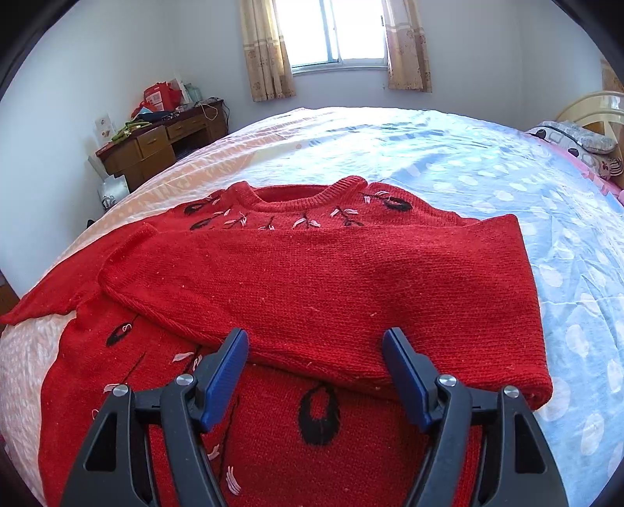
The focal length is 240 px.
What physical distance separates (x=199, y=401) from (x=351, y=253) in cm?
12.1

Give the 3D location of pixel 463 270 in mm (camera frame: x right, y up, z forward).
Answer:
(85, -1, 119)

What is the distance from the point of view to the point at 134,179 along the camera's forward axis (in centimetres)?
123.4

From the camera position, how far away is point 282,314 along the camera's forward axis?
0.127m

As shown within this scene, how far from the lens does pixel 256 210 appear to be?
23.8 centimetres

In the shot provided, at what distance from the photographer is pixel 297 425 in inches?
3.47

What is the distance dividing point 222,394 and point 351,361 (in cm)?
5.8

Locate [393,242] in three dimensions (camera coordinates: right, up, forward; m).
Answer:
(0.052, 0.017, 0.151)

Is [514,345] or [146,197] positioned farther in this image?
[146,197]

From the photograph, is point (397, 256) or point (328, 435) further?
point (397, 256)

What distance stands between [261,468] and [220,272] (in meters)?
0.127

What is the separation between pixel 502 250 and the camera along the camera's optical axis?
0.124 metres

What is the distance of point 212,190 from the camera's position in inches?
12.34

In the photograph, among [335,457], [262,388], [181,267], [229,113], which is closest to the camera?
[335,457]

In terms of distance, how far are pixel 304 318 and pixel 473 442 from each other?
4.21 inches

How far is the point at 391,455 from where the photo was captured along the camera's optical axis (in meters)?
0.072

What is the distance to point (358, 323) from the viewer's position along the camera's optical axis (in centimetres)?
11.8

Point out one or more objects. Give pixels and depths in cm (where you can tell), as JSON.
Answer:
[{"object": "pillow", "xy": [577, 140]}, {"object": "red knit sweater", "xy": [324, 281], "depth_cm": 14.1}, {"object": "bed", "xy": [449, 156], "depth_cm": 33.2}]
